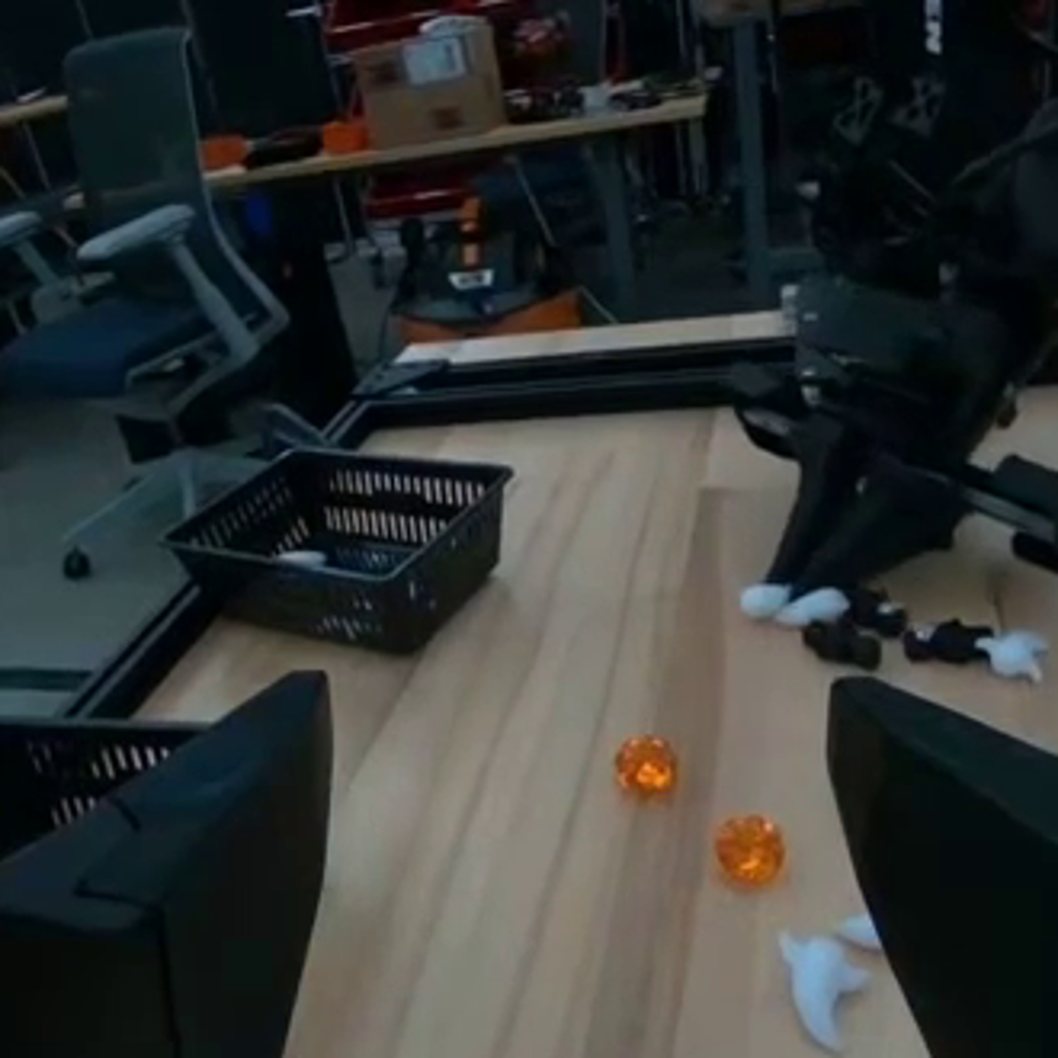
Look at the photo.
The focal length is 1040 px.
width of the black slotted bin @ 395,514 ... 16.7 centimetres
